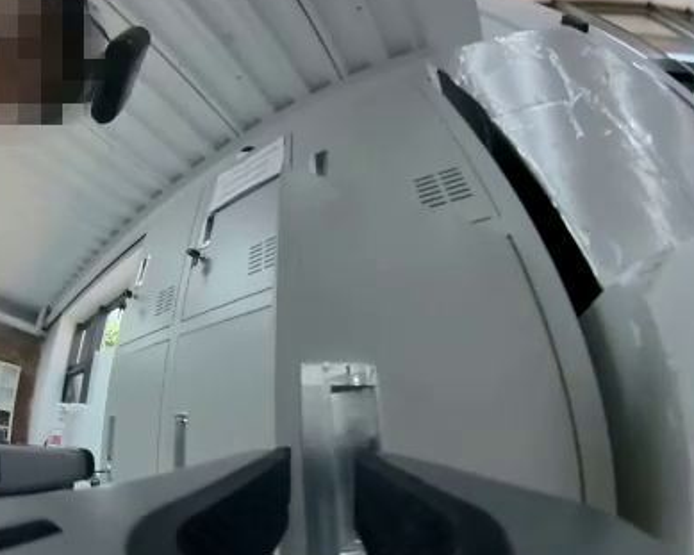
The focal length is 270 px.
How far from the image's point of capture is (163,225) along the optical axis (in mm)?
714

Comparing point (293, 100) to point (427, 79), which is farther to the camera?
point (293, 100)

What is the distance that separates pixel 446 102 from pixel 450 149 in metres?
0.140

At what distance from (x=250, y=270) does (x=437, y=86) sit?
510 mm

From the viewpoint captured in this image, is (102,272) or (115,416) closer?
(115,416)

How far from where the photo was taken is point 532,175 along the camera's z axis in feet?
1.074

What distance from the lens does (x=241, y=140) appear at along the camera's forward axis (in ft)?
5.164

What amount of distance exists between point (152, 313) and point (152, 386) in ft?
0.603

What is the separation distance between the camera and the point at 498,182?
331 millimetres

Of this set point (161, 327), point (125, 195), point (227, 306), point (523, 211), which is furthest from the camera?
point (125, 195)

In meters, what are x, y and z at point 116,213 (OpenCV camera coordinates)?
(-1.926, -0.613, 1.835)

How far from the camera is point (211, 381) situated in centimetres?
36.3

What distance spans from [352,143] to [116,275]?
2.686m

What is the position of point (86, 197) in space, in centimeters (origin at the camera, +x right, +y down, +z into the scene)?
(-207.0, -73.5, 161.4)

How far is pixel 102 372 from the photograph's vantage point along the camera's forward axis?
194.4 cm

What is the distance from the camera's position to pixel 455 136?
1.304 feet

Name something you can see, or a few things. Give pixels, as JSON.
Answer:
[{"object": "door", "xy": [443, 306]}]

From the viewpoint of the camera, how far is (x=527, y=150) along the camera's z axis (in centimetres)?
34.5
